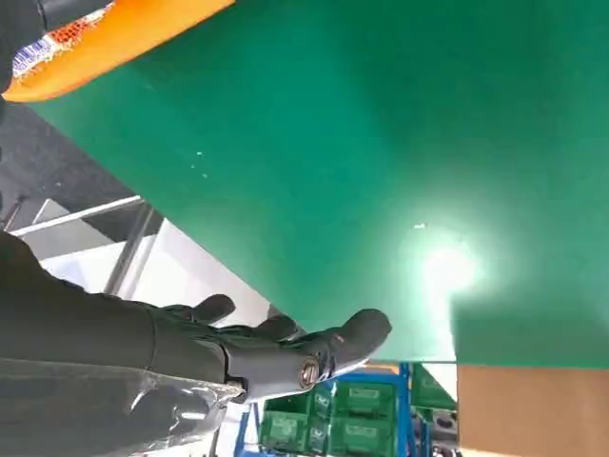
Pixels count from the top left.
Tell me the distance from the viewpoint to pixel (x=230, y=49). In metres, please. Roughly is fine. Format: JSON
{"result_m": 0.2}
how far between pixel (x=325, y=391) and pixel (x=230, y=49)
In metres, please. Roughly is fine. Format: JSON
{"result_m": 2.1}
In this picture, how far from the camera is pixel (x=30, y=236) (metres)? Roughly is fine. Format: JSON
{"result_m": 1.5}
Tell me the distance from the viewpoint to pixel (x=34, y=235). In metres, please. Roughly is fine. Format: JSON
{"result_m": 1.5}
